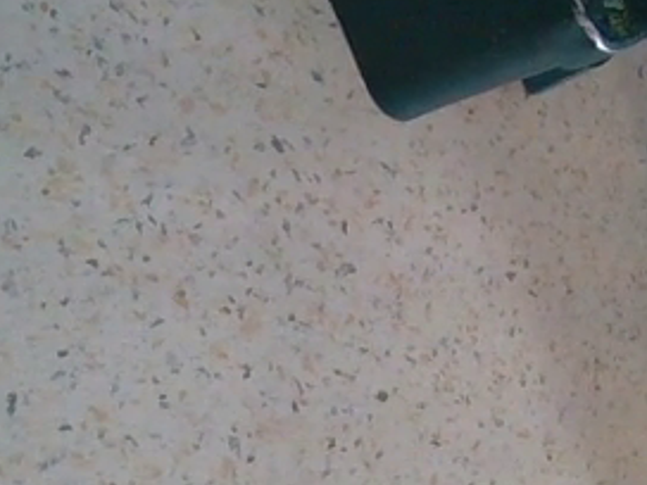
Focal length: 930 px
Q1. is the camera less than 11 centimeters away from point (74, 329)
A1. Nope

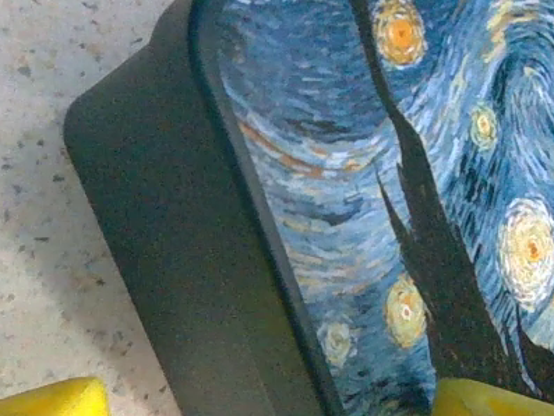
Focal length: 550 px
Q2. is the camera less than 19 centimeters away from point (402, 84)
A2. Yep

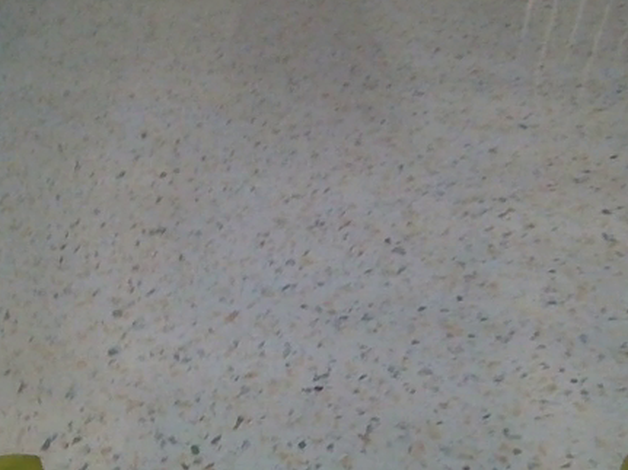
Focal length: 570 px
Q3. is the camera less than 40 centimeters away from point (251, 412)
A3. Yep

